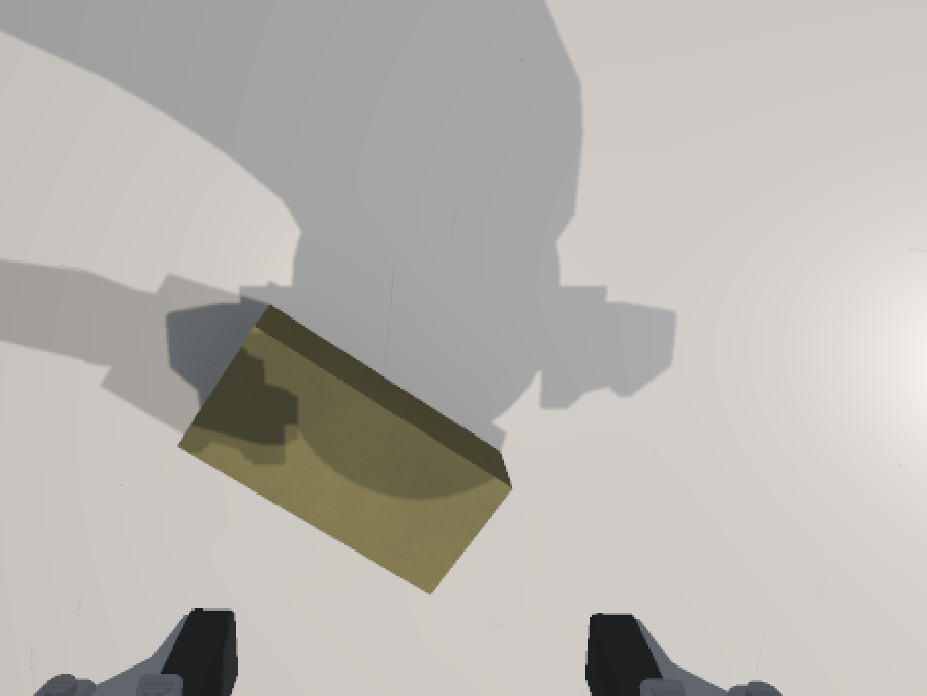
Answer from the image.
Is the gripper going to be short of the block even after moving 0.092 m in the direction it points?
no
Report fingertip-to-surface at column 64, row 499 range. Report lengths in metres.
about 0.134 m
Looking at the image, how far left or right of the fingertips is the block, in metres?
0.017 m to the left
